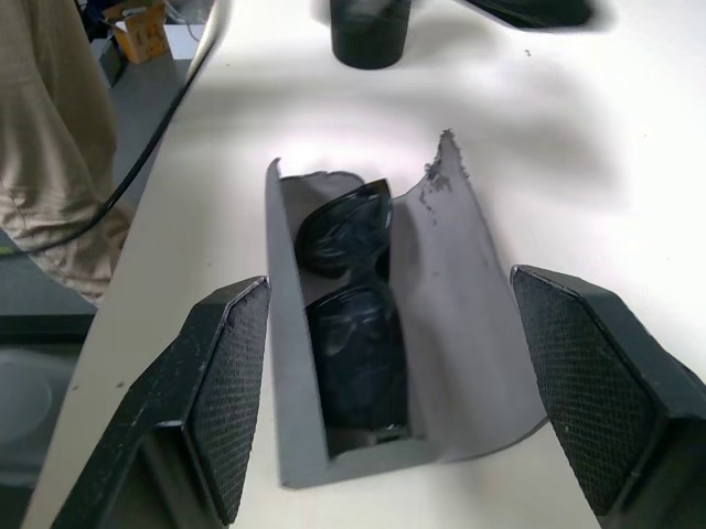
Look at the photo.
- What's the straight distance from the spot at pixel (324, 212) over to the spot at pixel (357, 151) in inches? Round it.
- 3 in.
- What's the z-distance of the spot at pixel (324, 212) from the camera in inches? Round it.
- 8 in.
- Given the spot at pixel (605, 501) and the spot at pixel (287, 297), return the one farther from the camera.
- The spot at pixel (287, 297).
- Need depth of the spot at pixel (210, 339) from the camera. [inches] Round it.
- 3 in.
- Depth estimate for the spot at pixel (357, 151), please. [inches] Round it.
- 11 in.
- How far into the scene is the spot at pixel (568, 248), counting from the camera in inches? Round it.
- 9 in.
- Give me the range from the camera to the spot at pixel (607, 292). [inches] Round it.
- 3 in.
